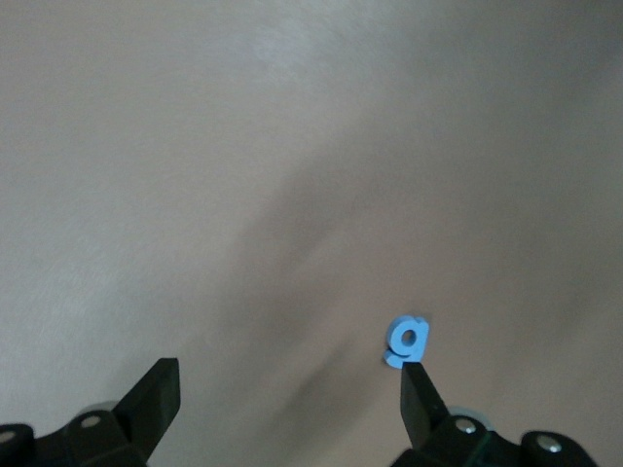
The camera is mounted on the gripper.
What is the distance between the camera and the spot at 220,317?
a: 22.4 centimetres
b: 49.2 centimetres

a

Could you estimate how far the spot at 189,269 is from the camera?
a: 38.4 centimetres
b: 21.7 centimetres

b

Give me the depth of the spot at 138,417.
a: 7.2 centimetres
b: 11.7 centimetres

b

